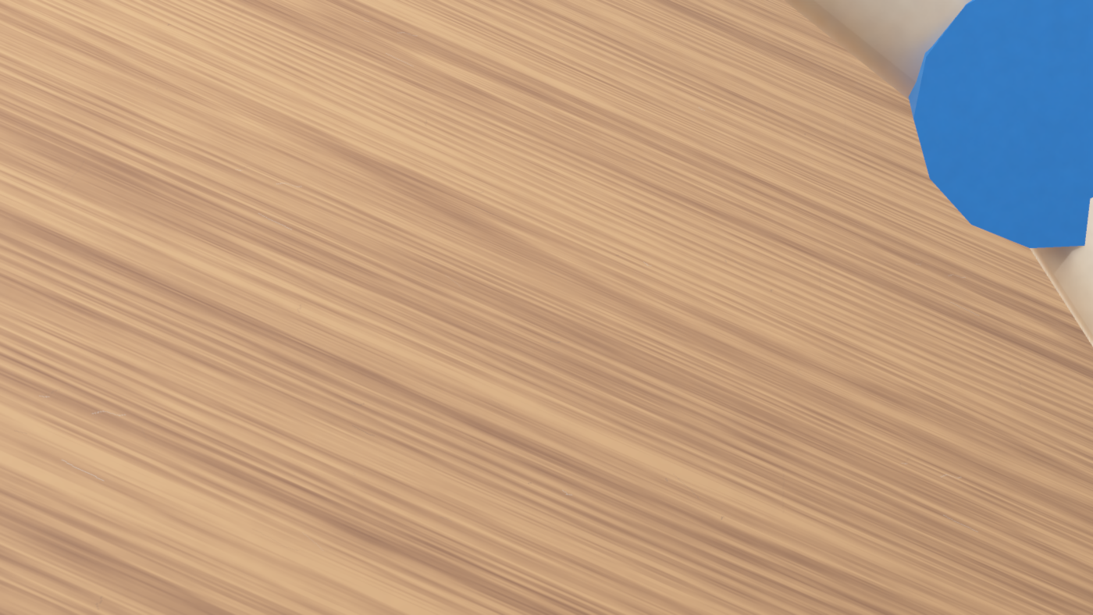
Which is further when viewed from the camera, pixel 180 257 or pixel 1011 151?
pixel 180 257

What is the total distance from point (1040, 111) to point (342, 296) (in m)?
0.70

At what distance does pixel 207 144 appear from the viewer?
1.52 m

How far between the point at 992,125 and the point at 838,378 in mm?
847

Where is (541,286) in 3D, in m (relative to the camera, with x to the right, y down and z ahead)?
(-0.002, -0.010, 1.533)

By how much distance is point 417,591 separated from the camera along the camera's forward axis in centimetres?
117.5

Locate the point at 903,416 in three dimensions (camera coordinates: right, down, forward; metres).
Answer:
(0.168, 0.051, 1.572)

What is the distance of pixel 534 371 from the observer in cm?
142.7

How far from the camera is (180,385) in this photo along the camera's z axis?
1.26 metres

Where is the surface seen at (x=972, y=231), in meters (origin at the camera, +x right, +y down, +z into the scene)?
(0.246, -0.044, 1.933)

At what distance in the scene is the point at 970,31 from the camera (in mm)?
735

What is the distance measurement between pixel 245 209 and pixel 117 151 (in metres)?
0.06

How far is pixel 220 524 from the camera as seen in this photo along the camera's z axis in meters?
1.16

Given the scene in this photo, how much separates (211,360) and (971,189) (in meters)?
0.59

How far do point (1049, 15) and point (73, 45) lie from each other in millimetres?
910

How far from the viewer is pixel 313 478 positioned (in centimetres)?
122.9

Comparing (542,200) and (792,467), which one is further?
(542,200)

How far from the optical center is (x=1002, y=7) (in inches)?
28.87

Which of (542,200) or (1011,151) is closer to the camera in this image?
(1011,151)

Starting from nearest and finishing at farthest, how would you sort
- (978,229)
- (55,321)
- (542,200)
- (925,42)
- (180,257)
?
(925,42) → (55,321) → (180,257) → (542,200) → (978,229)

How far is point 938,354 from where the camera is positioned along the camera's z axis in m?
1.69

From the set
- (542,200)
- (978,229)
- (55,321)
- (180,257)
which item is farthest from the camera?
(978,229)

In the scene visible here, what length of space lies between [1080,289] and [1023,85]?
0.165 ft
